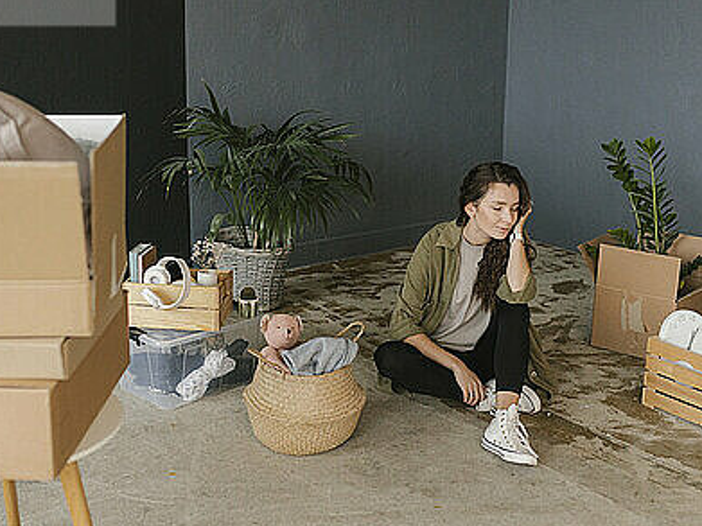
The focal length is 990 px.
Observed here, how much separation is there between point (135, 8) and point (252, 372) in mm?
1616

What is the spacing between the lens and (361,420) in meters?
2.94

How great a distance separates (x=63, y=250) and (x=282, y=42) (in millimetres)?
3077

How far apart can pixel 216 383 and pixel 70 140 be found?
1.68 meters

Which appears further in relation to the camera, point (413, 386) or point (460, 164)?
point (460, 164)

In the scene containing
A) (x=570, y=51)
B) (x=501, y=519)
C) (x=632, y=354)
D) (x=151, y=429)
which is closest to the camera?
(x=501, y=519)

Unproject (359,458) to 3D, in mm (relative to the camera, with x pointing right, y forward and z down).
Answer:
(25, 2696, 530)

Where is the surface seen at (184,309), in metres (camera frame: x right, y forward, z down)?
(-0.52, 3.09, 0.14)

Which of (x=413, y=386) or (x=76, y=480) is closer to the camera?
(x=76, y=480)

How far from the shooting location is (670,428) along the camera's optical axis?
2.91 meters

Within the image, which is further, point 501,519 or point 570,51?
point 570,51

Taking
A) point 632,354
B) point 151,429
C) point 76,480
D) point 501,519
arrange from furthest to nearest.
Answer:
point 632,354, point 151,429, point 501,519, point 76,480

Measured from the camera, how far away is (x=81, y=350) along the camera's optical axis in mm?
1607

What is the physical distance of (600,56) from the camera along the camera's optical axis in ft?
15.6

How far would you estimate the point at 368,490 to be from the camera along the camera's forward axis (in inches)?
99.0

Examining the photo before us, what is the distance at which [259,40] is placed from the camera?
4.30 meters

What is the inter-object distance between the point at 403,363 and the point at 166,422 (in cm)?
72

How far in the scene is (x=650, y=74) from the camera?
454 cm

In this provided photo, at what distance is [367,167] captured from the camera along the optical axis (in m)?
4.78

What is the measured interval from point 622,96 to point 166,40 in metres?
2.14

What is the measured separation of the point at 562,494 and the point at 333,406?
63 centimetres

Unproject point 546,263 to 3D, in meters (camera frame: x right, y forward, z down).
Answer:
(0.95, 4.78, 0.00)

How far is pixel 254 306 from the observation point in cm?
370
